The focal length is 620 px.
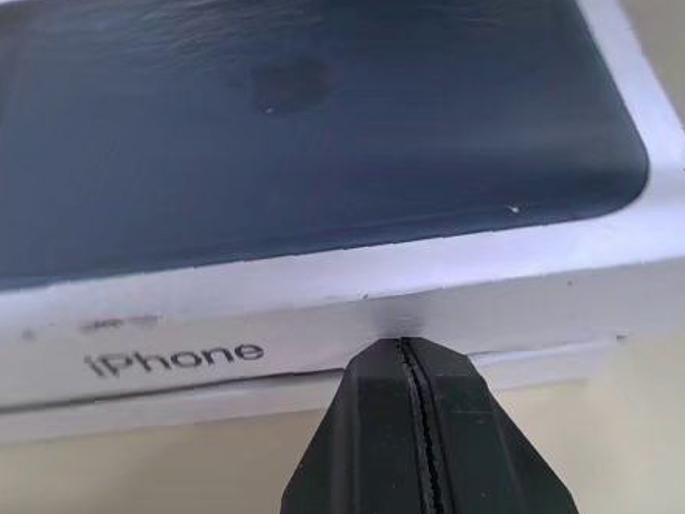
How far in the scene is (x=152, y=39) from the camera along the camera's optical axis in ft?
0.371

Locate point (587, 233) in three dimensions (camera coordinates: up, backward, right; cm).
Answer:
(0.3, -8.6, 3.4)

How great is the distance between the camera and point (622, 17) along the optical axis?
0.366 ft

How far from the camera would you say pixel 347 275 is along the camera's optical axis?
8.5 cm

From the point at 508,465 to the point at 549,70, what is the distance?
0.068 meters

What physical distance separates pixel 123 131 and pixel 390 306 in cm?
5.2

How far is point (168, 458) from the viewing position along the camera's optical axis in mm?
113

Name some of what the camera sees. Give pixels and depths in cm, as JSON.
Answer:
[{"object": "white box", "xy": [235, 399], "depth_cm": 10.6}]

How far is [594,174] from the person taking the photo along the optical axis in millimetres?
91

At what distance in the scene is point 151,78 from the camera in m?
0.108

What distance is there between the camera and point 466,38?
11.0 cm

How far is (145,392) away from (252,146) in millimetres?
43

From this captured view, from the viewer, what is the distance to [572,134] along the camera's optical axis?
9.5 centimetres

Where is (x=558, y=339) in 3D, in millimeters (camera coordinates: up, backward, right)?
(-14, -99, 35)

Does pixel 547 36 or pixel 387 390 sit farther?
pixel 547 36

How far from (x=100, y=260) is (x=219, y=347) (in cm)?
2.1
